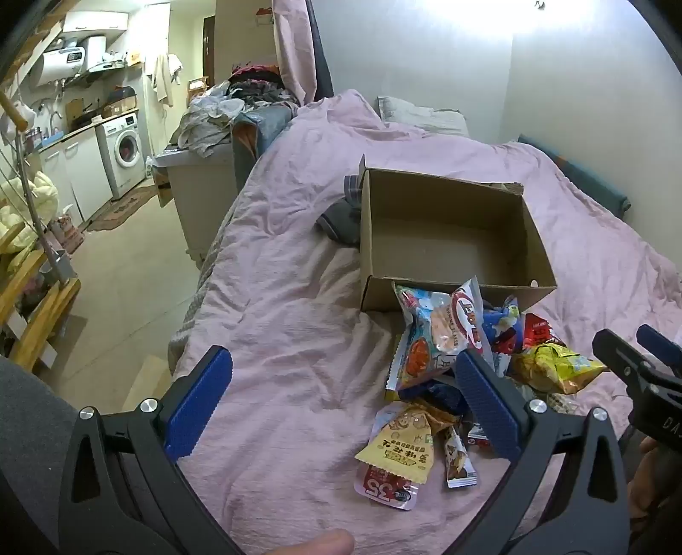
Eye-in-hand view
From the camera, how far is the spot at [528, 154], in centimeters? 97.6 centimeters
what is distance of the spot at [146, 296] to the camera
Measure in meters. 0.951 meters
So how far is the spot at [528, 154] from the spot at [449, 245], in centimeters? 108.4 centimeters
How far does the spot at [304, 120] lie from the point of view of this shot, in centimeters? 71.3 centimeters
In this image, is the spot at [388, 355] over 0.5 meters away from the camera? no
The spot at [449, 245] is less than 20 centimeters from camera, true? no
